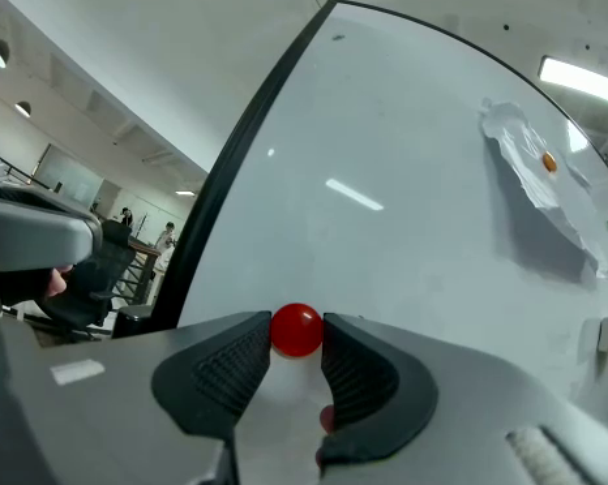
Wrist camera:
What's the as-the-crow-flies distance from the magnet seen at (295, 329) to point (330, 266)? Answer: approximately 4 centimeters
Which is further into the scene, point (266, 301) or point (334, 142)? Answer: point (334, 142)
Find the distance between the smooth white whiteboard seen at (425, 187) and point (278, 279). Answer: approximately 13 centimeters
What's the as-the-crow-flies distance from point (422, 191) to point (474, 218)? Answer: approximately 5 centimeters
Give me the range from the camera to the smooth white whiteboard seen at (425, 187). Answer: approximately 13 centimeters
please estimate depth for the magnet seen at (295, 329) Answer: approximately 12 centimeters
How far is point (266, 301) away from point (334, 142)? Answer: approximately 12 centimeters
